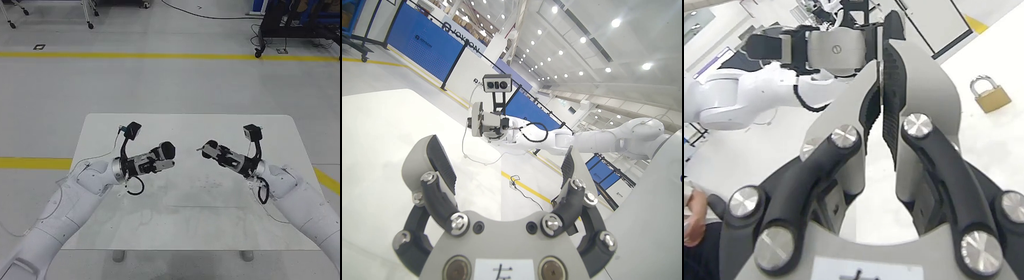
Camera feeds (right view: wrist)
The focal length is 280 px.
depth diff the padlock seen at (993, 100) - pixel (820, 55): 6 inches
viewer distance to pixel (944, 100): 4 inches
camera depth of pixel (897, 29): 8 inches
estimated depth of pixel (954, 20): 73 inches
